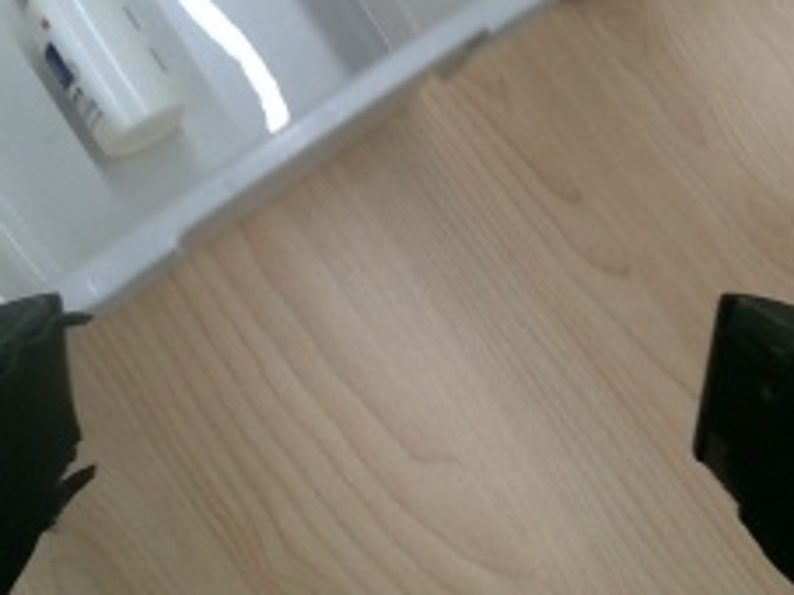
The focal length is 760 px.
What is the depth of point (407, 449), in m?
0.268
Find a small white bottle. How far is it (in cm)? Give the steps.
Pixel: (99, 57)
Edge pixels: (43, 48), (124, 0)
Size in pixels = √((124 - 43)² + (48 - 0)²) = 94 px
Physical size ≈ 2.8 cm
Distance from the camera = focal length · physical size / size in pixels = 760 · 2.8 / 94 = 22.6 cm
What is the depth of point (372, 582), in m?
0.262
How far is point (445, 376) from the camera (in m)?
0.272
